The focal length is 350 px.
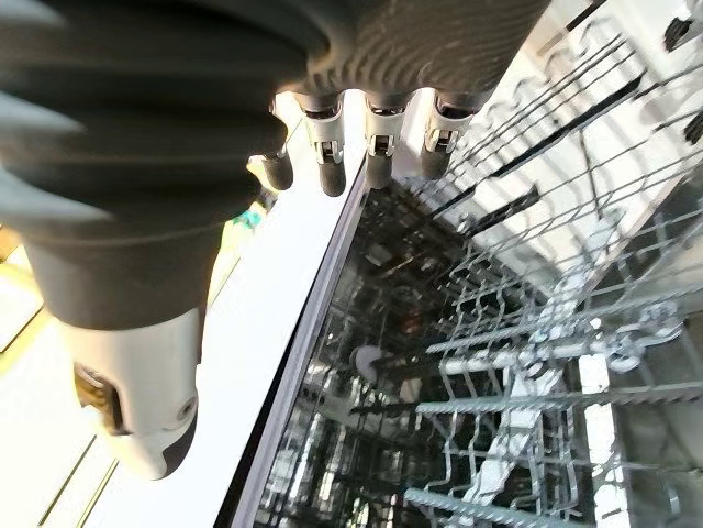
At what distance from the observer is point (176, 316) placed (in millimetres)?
62

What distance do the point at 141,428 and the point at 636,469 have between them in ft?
1.126

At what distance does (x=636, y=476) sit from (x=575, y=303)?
16.0 centimetres

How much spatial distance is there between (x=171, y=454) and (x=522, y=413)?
1.213 feet

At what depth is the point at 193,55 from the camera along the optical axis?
4.4cm

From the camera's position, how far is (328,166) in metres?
0.176

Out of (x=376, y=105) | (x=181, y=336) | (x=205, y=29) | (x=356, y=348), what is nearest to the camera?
(x=205, y=29)

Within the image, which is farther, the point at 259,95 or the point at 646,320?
the point at 646,320

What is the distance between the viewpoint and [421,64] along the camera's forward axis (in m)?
0.076

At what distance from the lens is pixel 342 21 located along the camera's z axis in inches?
2.40

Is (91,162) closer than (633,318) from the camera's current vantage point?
Yes

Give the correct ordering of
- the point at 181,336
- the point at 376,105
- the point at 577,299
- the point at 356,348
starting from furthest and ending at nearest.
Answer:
1. the point at 356,348
2. the point at 577,299
3. the point at 376,105
4. the point at 181,336

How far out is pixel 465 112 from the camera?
0.121m

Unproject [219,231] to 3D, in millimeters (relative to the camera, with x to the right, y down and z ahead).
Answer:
(-20, -9, 60)

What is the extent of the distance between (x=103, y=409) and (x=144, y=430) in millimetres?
10

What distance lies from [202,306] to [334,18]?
56mm

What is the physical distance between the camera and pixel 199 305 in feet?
0.213

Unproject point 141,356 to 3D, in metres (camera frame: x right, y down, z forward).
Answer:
(-0.035, 0.014, 0.062)

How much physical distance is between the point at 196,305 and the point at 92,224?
22 millimetres

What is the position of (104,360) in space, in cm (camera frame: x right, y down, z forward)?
(-4.0, 1.4, 6.0)

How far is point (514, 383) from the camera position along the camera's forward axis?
37.5 centimetres

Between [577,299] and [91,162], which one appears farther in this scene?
[577,299]

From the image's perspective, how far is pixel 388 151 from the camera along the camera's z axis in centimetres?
17.0
